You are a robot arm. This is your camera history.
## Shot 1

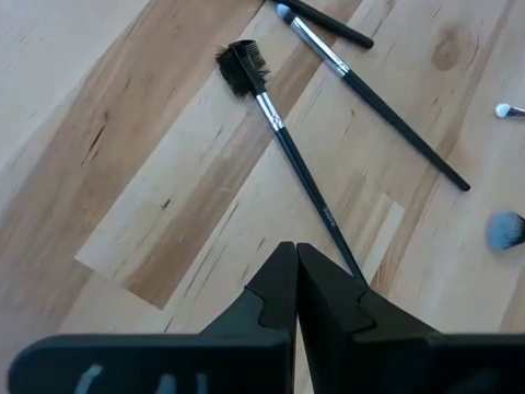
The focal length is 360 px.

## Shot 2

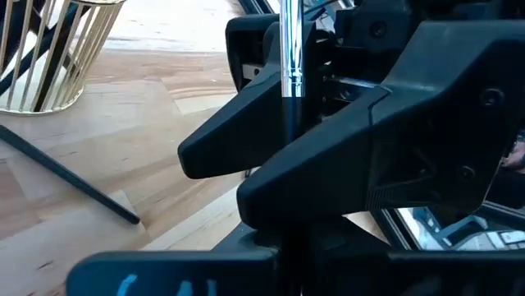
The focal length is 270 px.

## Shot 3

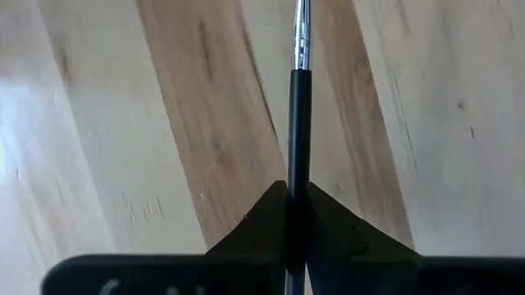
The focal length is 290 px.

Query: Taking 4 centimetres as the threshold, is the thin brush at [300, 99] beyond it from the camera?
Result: yes
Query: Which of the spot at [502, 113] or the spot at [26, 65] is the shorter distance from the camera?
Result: The spot at [502, 113] is in front.
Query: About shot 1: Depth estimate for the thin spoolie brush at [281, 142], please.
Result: Depth: 18.3 centimetres.
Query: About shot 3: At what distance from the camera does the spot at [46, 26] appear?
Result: 13.1 centimetres from the camera.
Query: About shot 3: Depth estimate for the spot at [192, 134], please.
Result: Estimated at 12.6 centimetres.
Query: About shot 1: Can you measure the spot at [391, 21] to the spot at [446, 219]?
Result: My estimate is 12.6 centimetres.
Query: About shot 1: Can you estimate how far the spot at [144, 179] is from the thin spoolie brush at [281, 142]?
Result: 7.0 centimetres or so.
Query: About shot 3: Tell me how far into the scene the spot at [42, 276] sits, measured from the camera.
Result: Maybe 14.2 centimetres.
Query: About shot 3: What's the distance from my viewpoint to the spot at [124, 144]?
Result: Its depth is about 13.1 centimetres.
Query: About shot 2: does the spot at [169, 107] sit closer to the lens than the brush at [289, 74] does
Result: no
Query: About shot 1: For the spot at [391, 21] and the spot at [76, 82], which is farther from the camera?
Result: The spot at [391, 21] is deeper.
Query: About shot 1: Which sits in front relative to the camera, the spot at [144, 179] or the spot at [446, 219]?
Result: The spot at [144, 179] is closest.
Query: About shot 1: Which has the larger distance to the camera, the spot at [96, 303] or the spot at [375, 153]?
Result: The spot at [375, 153] is further.
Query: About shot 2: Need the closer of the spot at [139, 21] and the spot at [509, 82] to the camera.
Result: It's the spot at [509, 82].
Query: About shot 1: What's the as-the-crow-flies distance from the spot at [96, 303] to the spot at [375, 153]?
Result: Estimated: 16.0 centimetres.
